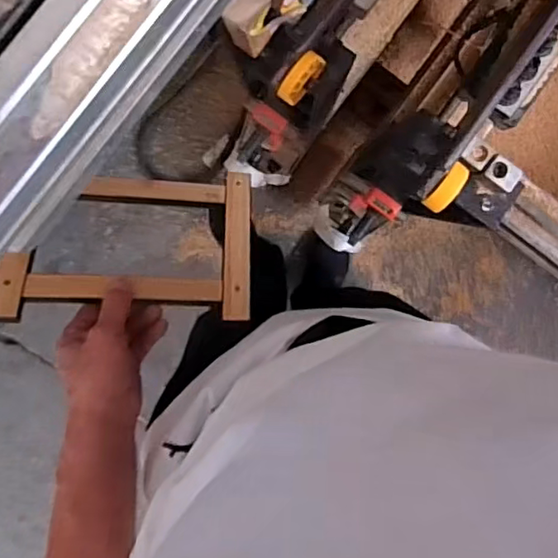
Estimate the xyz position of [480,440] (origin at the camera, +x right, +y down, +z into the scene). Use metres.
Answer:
(0.092, 0.070, 0.263)

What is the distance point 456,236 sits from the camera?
1.513 metres

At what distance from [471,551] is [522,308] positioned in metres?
1.460

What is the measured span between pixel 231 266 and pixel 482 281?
3.498 ft

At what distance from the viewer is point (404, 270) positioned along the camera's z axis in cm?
152.2

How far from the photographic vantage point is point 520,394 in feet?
0.958

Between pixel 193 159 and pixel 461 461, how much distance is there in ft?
4.462

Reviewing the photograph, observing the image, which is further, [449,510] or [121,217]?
[121,217]

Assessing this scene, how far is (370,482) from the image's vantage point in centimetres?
26.2

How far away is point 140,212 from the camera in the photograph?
152.4 cm

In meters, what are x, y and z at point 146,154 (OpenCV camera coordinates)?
(-0.319, -0.323, 1.486)

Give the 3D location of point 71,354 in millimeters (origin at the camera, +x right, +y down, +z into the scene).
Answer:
(-178, 60, 567)

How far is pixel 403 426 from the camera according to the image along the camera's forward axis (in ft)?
0.965

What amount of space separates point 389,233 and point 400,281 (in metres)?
0.129

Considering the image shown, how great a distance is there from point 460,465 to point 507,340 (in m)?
1.417

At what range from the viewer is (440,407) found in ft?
0.989

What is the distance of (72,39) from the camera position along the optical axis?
8.63 inches

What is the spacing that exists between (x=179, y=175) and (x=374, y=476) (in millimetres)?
1342

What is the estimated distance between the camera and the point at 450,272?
1.519 metres
